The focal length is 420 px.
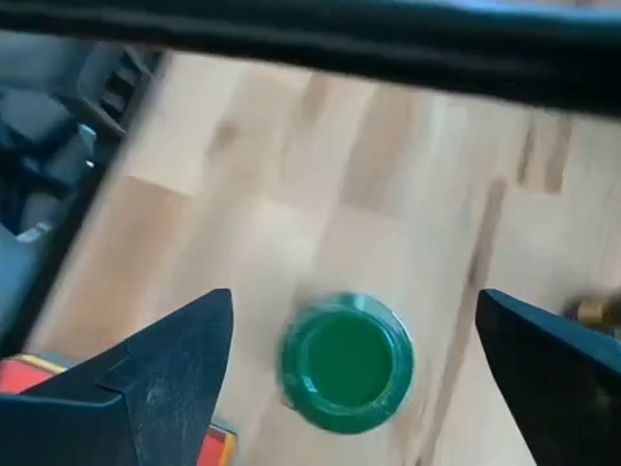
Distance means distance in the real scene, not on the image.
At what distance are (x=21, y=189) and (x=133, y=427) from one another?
26.6 centimetres

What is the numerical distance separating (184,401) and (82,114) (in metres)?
0.222

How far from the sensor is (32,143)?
273 millimetres

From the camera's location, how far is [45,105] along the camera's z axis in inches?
10.88

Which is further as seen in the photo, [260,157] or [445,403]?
[260,157]

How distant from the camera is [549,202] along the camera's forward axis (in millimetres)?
258

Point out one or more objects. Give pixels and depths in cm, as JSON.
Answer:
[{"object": "green lid", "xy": [346, 360], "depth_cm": 13.4}]

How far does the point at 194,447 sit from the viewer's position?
0.084 m

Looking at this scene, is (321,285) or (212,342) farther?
(321,285)

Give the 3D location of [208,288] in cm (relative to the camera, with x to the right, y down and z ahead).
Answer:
(-6.1, 3.3, 25.2)

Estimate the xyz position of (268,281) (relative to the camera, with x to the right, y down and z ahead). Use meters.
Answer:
(-0.025, 0.029, 0.251)

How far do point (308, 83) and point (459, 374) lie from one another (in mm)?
208

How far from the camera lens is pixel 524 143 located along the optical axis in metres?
0.270

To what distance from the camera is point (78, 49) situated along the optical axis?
0.234m

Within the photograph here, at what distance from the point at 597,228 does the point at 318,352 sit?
214 mm

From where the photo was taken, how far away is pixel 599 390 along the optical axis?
2.56 inches

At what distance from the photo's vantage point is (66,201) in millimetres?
264

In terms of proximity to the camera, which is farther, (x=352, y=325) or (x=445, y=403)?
(x=445, y=403)
